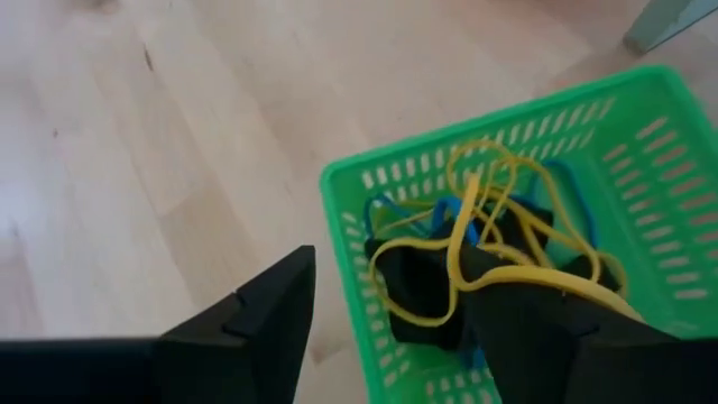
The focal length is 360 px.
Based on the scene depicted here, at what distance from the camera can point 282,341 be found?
7.3 centimetres

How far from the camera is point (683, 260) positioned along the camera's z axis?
0.165m

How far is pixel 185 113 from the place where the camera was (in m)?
0.254

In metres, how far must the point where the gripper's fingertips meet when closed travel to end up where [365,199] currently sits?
0.073

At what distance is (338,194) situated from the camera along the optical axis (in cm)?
16.1

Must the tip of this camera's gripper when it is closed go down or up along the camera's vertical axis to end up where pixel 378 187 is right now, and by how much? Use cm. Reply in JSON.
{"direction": "up", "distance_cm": 2.5}

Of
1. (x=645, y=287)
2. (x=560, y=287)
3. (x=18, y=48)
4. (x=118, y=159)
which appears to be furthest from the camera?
(x=18, y=48)

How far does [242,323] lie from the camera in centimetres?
6.1

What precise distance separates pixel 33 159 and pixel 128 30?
122 mm

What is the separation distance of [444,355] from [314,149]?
137mm

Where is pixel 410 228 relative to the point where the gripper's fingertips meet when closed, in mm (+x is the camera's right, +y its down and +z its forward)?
(16, -5, 81)

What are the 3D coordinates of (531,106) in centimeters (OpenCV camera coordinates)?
(7.3, -4.1, 15.4)

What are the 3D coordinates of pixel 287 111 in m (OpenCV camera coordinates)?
(-0.047, -0.059, 0.240)

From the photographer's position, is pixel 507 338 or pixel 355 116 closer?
pixel 507 338

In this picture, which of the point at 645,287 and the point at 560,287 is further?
the point at 645,287

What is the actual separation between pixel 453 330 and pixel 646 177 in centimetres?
11.8

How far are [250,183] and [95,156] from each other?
0.125m

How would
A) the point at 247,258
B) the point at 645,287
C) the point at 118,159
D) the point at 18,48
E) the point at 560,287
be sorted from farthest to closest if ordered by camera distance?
the point at 18,48 > the point at 118,159 > the point at 247,258 > the point at 645,287 > the point at 560,287

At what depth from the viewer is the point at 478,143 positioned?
16.1cm

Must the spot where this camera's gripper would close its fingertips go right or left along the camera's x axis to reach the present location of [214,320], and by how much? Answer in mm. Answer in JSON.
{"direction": "left", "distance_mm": 35}

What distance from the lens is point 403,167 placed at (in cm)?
17.0

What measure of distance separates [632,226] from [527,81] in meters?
0.098

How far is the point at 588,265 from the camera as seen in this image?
0.166 meters

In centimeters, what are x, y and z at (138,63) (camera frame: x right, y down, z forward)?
(-16.9, -10.6, 27.7)

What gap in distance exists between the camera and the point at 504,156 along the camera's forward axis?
0.175 m

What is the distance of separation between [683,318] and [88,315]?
321 millimetres

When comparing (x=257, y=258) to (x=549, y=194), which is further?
(x=257, y=258)
